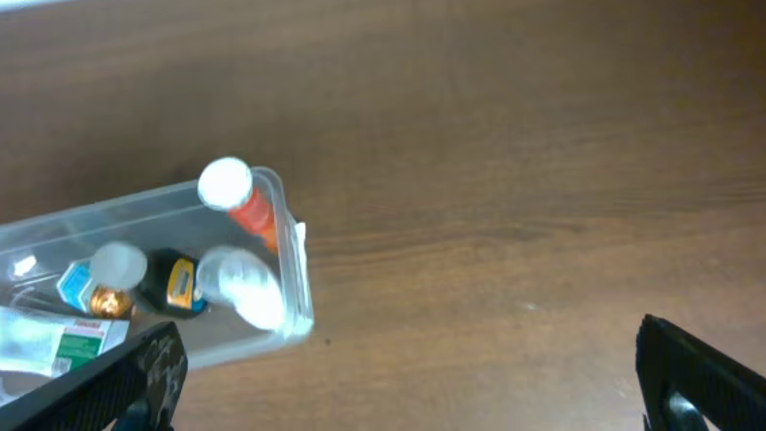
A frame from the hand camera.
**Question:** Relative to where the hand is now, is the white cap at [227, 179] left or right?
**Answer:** The white cap at [227, 179]? left.

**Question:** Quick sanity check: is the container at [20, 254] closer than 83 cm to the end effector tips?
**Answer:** Yes

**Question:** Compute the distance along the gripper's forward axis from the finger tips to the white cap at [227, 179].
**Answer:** The white cap at [227, 179] is 19.0 cm ahead.

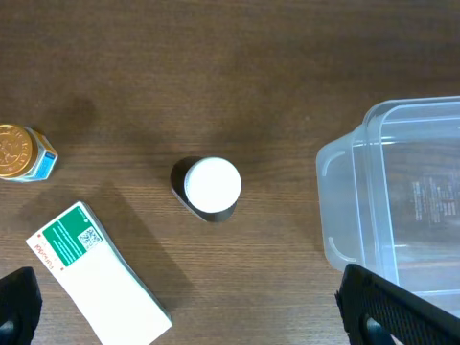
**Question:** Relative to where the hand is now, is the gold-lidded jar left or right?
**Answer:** The gold-lidded jar? left.

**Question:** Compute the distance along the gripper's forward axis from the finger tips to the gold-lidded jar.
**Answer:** The gold-lidded jar is 13.6 cm ahead.

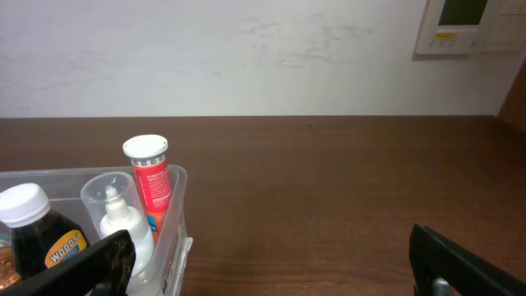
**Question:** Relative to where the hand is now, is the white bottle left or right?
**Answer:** The white bottle? left.

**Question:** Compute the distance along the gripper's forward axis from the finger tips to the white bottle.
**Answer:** The white bottle is 6.6 cm ahead.

